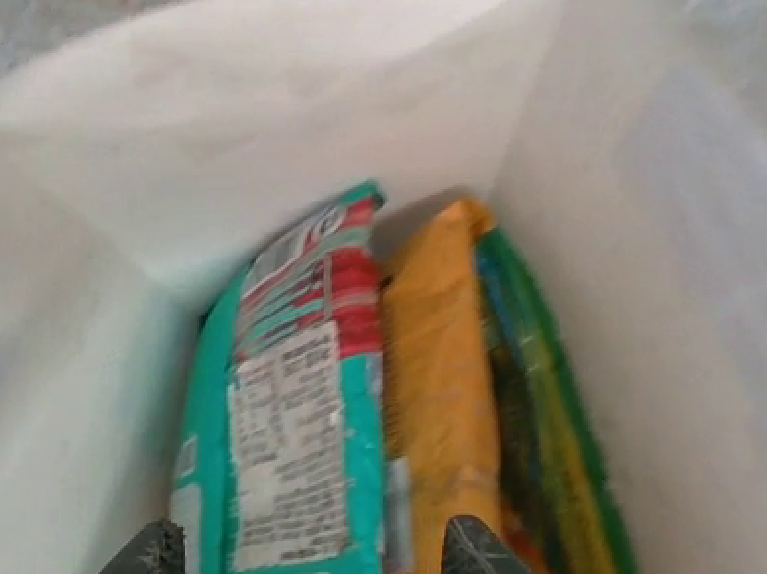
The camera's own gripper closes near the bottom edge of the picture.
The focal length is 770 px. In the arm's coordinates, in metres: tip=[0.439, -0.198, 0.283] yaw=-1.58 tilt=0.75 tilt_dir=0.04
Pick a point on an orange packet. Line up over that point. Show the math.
Orange packet: pixel (441, 409)
Spot straight below the gripper: (328, 532)
Offset right in the picture: about 0.031 m
Offset up in the picture: about 0.030 m
Picture right, in the arm's axes = (cos(yaw), sin(yaw)) = (cos(-1.58), sin(-1.58)) = (-0.009, -1.000)
Picture up, in the arm's axes = (-sin(yaw), cos(yaw)) = (1.000, -0.009)
Move = offset right * picture right + offset up * picture up = 0.031 * (-0.009, -1.000) + 0.030 * (1.000, -0.009) = (0.030, -0.031) m
Target = tip + move = (0.439, -0.198) + (0.030, -0.031) = (0.469, -0.229) m
Length of the move = sqrt(0.030^2 + (-0.031)^2) = 0.043 m
Already lined up (within 0.02 m)? 0.043 >= 0.02, so no
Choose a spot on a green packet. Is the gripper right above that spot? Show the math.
Green packet: pixel (559, 447)
Spot straight below the gripper: (328, 532)
Offset right in the picture: about 0.071 m
Offset up in the picture: about 0.023 m
Picture right, in the arm's axes = (cos(yaw), sin(yaw)) = (cos(-1.58), sin(-1.58)) = (-0.009, -1.000)
Picture up, in the arm's axes = (-sin(yaw), cos(yaw)) = (1.000, -0.009)
Move = offset right * picture right + offset up * picture up = 0.071 * (-0.009, -1.000) + 0.023 * (1.000, -0.009) = (0.022, -0.071) m
Target = tip + move = (0.439, -0.198) + (0.022, -0.071) = (0.461, -0.269) m
Length of the move = sqrt(0.022^2 + (-0.071)^2) = 0.074 m
Lined up (within 0.02 m)? 0.074 >= 0.02, so no
